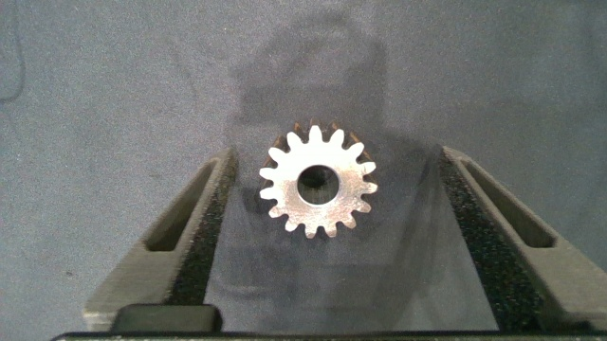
Quick one: depth of the sharp-toothed smaller gear at pixel x=318, y=185?
Approx. 12.3 centimeters

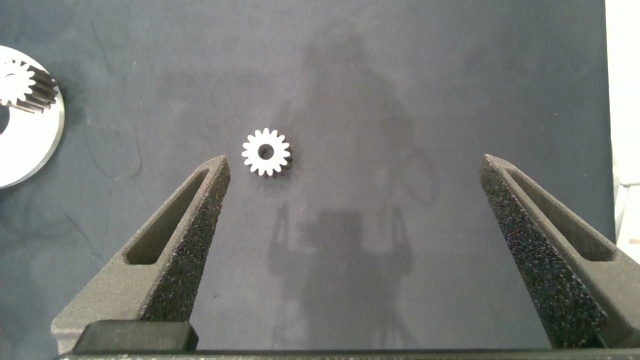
Quick one: depth of the smaller gear at pixel x=266, y=151?
Approx. 30.0 centimeters

